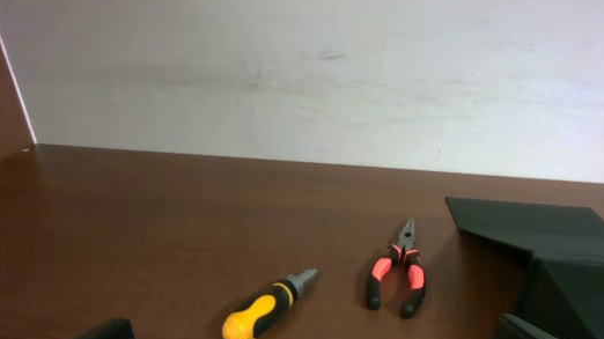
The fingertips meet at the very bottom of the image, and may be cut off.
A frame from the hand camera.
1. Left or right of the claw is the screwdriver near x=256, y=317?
Left
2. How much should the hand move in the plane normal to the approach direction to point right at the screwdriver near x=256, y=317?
4.4 centimeters left; 13.3 centimeters down
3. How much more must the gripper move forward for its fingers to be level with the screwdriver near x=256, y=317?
15.0 centimeters
